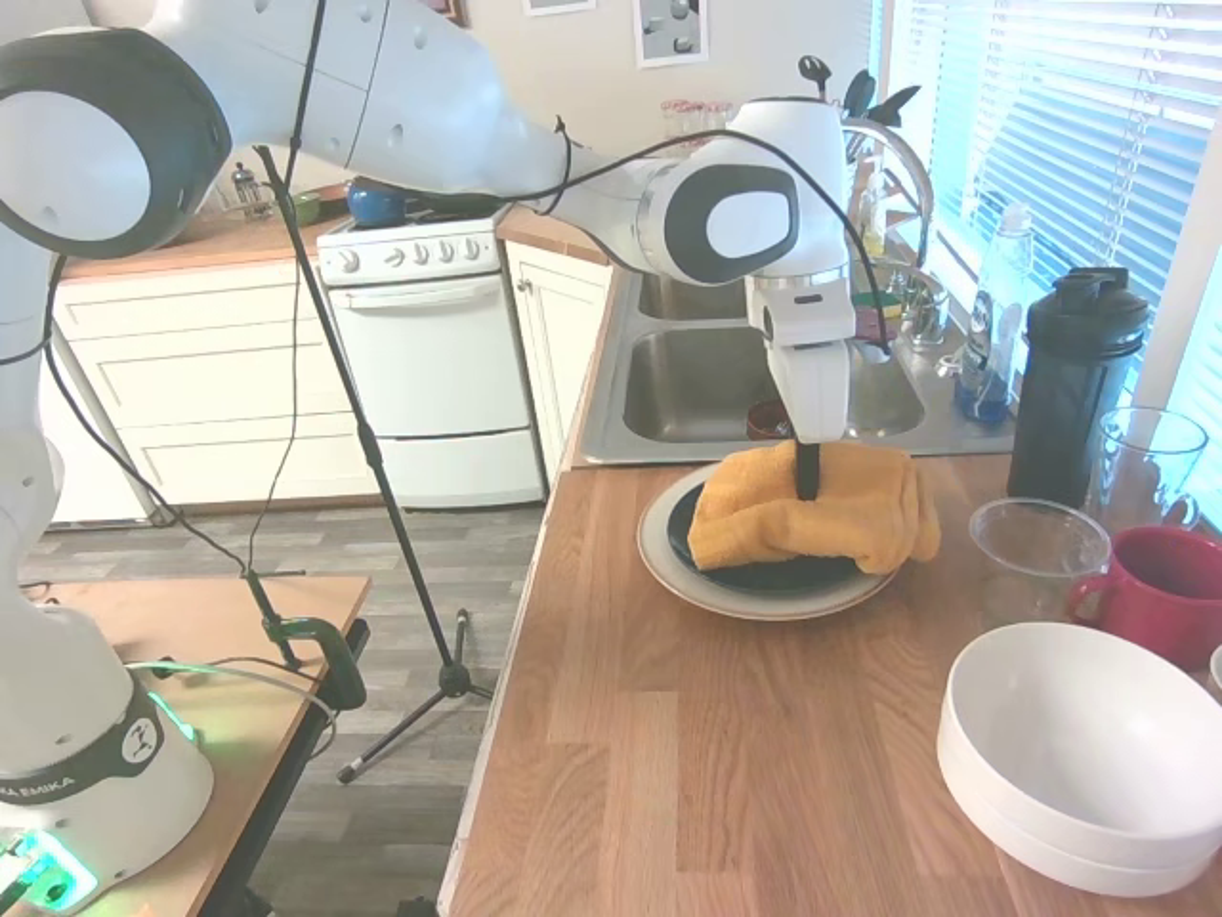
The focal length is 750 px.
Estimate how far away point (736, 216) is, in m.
0.538
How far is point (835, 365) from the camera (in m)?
0.574
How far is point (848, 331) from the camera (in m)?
0.570
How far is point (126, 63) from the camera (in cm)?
36.3
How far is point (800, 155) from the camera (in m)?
0.558
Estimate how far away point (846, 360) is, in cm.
57.3
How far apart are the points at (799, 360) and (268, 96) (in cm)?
39.4
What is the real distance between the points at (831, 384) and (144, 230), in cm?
45.8
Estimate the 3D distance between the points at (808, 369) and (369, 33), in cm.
36.9
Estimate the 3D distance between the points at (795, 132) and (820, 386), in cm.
18.9
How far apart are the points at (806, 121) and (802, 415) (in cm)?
21.8
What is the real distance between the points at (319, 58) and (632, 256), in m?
0.279
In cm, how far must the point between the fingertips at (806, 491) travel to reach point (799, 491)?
1.3
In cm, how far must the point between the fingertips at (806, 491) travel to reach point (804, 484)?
1.7
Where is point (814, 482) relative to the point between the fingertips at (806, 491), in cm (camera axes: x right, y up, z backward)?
0.3, 1.0, 1.6
